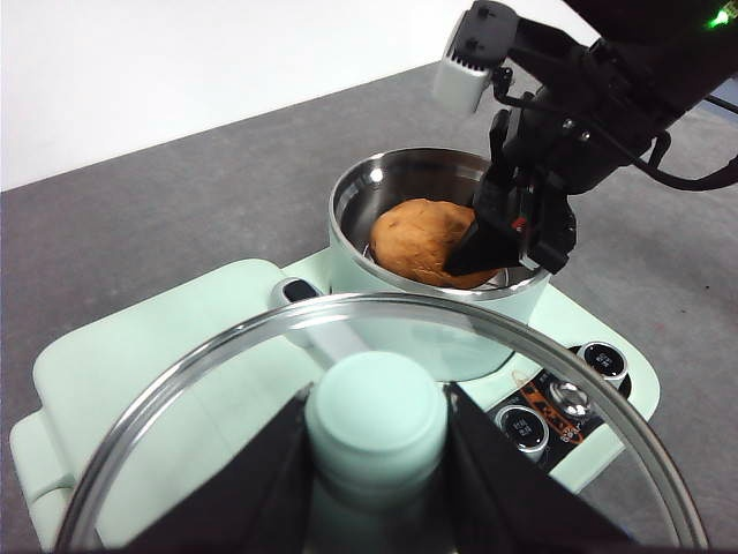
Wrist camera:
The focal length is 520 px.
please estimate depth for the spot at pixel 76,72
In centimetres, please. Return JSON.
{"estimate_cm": 53.9}

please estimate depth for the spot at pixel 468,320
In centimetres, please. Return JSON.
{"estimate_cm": 19.3}

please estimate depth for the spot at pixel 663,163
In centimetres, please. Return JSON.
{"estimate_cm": 68.7}

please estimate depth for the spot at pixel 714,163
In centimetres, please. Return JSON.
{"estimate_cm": 69.6}

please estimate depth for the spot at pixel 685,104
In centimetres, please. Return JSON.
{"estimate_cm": 25.2}

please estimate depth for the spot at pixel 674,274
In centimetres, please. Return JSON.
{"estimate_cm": 53.6}

